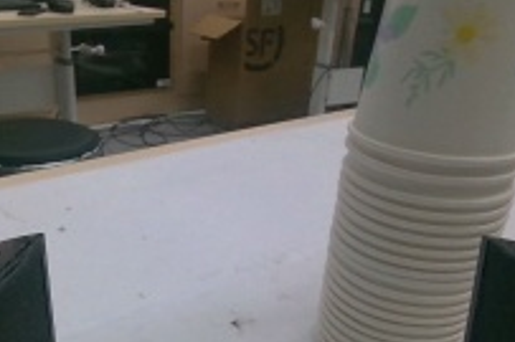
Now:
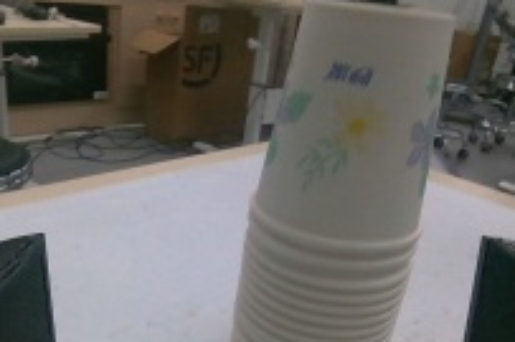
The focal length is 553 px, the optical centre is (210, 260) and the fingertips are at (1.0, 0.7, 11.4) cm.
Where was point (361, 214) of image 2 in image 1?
[467, 127]
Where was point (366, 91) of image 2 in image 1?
out of view
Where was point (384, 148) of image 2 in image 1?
[493, 56]
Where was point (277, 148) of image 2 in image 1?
[379, 67]
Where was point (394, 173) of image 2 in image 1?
[503, 82]
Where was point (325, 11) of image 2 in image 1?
out of view
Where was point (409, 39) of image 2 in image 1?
out of view
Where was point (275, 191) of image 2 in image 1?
[376, 110]
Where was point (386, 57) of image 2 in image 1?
out of view
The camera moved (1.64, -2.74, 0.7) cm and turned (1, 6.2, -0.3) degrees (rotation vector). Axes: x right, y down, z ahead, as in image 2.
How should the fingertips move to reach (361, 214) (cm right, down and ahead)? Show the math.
Match in image 1: (467, 127)
Lens distortion: small
With the camera's turn undone = (467, 127) rotated by (-1, -6.2, 0.3) degrees = (397, 144)
Parallax in y = 144 − 214 = -70 px
Pixels from centre = 144 − 260 = -116 px
Depth = (focal length × move down − pixels from centre × move ahead) ÷ parallax = (553 × (-2.74) − (-116) × 0.7) ÷ (-70) = (-1515.22 − (-81.2)) ÷ (-70) = -1434.02 ÷ (-70) = 20.5 cm
Right of the camera = (x − centre x) × depth ÷ focal length = (361 − 210) × 20.5 ÷ 553 = 5.6 cm
Down from the camera = (y − centre y) × depth ÷ focal length = (214 − 260) × 20.5 ÷ 553 = -1.7 cm
Offset = (right, down, depth) − fingertips = (5.6, -1.7, 20.5) − (1.0, 0.7, 11.4) = (4.6, -2.4, 9.1) cm
Between the fingers? no
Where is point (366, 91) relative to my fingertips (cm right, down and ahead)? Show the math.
Match in image 1: out of view, so can't triangulate
Depth ≈ 18.5 cm
Right of the camera = (x − centre x) × depth ÷ focal length = (366 − 210) × 18.5 ÷ 553 = 5.2 cm
Down from the camera = (y − centre y) × depth ÷ focal length = (91 − 260) × 18.5 ÷ 553 = -5.7 cm
Offset = (right, down, depth) − fingertips = (5.2, -5.7, 18.5) − (1.0, 0.7, 11.4) = (4.2, -6.4, 7.1) cm
Between the fingers? no
